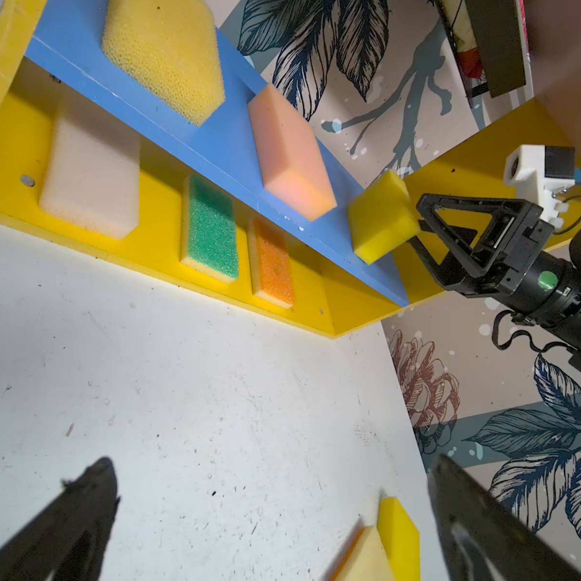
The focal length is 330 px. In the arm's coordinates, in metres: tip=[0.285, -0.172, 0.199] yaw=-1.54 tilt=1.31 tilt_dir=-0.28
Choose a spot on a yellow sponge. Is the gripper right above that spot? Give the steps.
Yellow sponge: pixel (158, 37)
Where the gripper would land: (22, 529)
Error right in the image ≈ -0.076 m (measured parallel to the ground, though from here the point appears right of the landing spot)
Error up in the image ≈ 0.198 m
Image right, in the arm's axes = (cos(yaw), sin(yaw)) = (cos(-1.54), sin(-1.54)) = (0.031, -1.000)
Image up, in the arm's axes = (-sin(yaw), cos(yaw)) = (1.000, 0.031)
Move = error right × image right + error up × image up = -0.076 × (0.031, -1.000) + 0.198 × (1.000, 0.031) = (0.196, 0.082) m
Goal = tip + move = (0.285, -0.172) + (0.196, 0.082) = (0.481, -0.090) m
Distance to move = √(0.196² + 0.082²) = 0.212 m
Lined up (within 0.02 m)? 0.212 ≥ 0.02, so no
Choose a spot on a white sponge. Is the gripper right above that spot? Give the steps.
White sponge: pixel (90, 196)
Where the gripper would land: (22, 529)
Error right in the image ≈ -0.053 m (measured parallel to the ground, though from here the point appears right of the landing spot)
Error up in the image ≈ 0.203 m
Image right, in the arm's axes = (cos(yaw), sin(yaw)) = (cos(-1.54), sin(-1.54)) = (0.031, -1.000)
Image up, in the arm's axes = (-sin(yaw), cos(yaw)) = (1.000, 0.031)
Move = error right × image right + error up × image up = -0.053 × (0.031, -1.000) + 0.203 × (1.000, 0.031) = (0.201, 0.059) m
Goal = tip + move = (0.285, -0.172) + (0.201, 0.059) = (0.486, -0.113) m
Distance to move = √(0.201² + 0.059²) = 0.209 m
Lined up (within 0.02 m)? 0.209 ≥ 0.02, so no
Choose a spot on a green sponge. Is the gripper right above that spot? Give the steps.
Green sponge: pixel (210, 233)
Where the gripper would land: (22, 529)
Error right in the image ≈ 0.067 m
Error up in the image ≈ 0.264 m
Image right, in the arm's axes = (cos(yaw), sin(yaw)) = (cos(-1.54), sin(-1.54)) = (0.031, -1.000)
Image up, in the arm's axes = (-sin(yaw), cos(yaw)) = (1.000, 0.031)
Move = error right × image right + error up × image up = 0.067 × (0.031, -1.000) + 0.264 × (1.000, 0.031) = (0.266, -0.059) m
Goal = tip + move = (0.285, -0.172) + (0.266, -0.059) = (0.551, -0.231) m
Distance to move = √(0.266² + (-0.059)²) = 0.272 m
Lined up (within 0.02 m)? 0.272 ≥ 0.02, so no
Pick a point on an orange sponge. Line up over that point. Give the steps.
Orange sponge: pixel (294, 174)
Where the gripper would land: (22, 529)
Error right in the image ≈ 0.047 m
Error up in the image ≈ 0.212 m
Image right, in the arm's axes = (cos(yaw), sin(yaw)) = (cos(-1.54), sin(-1.54)) = (0.031, -1.000)
Image up, in the arm's axes = (-sin(yaw), cos(yaw)) = (1.000, 0.031)
Move = error right × image right + error up × image up = 0.047 × (0.031, -1.000) + 0.212 × (1.000, 0.031) = (0.213, -0.040) m
Goal = tip + move = (0.285, -0.172) + (0.213, -0.040) = (0.498, -0.212) m
Distance to move = √(0.213² + (-0.040)²) = 0.217 m
Lined up before the move (within 0.02 m)? 0.217 ≥ 0.02, so no
